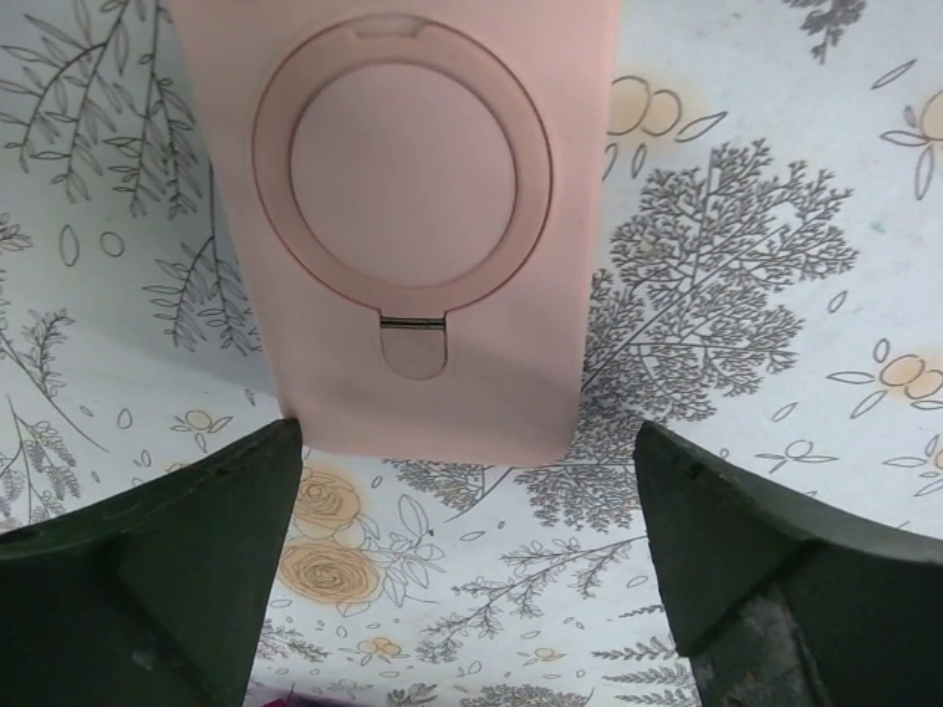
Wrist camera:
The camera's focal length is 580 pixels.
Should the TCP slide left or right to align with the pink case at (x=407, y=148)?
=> left
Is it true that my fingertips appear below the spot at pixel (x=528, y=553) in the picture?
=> no
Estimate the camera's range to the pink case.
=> 10.6 centimetres
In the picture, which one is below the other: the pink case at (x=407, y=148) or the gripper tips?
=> the gripper tips
